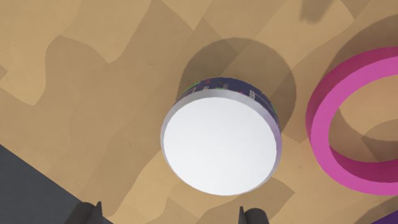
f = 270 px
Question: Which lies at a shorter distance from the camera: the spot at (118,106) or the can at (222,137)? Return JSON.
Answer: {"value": "can at (222,137)"}

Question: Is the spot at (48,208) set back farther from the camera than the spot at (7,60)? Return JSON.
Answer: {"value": true}

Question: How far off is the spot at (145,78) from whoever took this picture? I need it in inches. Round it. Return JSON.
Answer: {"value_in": 8}

